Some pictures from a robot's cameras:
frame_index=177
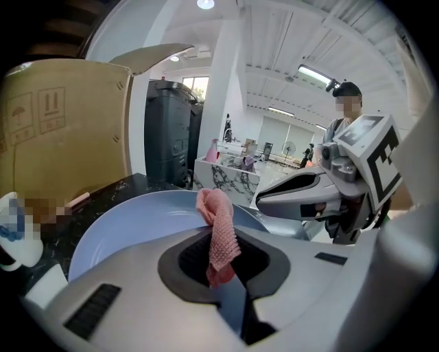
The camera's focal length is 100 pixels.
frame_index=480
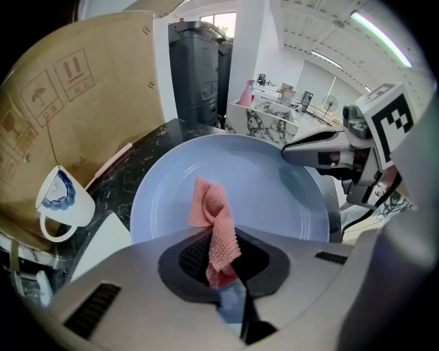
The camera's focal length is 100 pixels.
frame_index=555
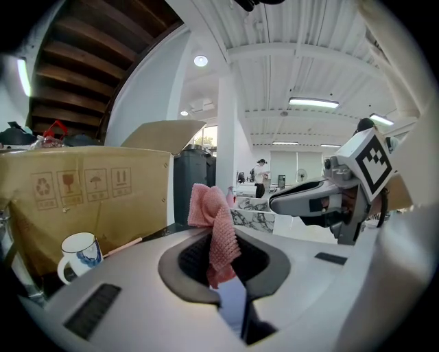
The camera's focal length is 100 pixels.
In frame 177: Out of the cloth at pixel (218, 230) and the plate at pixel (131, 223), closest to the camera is the cloth.
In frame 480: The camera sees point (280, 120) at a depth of 50.2 centimeters.
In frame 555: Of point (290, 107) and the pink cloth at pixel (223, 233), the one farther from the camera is point (290, 107).
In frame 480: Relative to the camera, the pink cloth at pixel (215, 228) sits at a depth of 9.1 centimeters.
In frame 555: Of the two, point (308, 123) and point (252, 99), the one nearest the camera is point (252, 99).
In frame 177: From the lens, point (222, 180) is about 69.8 centimeters away.
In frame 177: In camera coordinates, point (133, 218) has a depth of 12.7 centimeters.
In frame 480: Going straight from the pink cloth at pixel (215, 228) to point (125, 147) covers 27.2 centimeters.
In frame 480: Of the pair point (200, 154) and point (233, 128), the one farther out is point (233, 128).
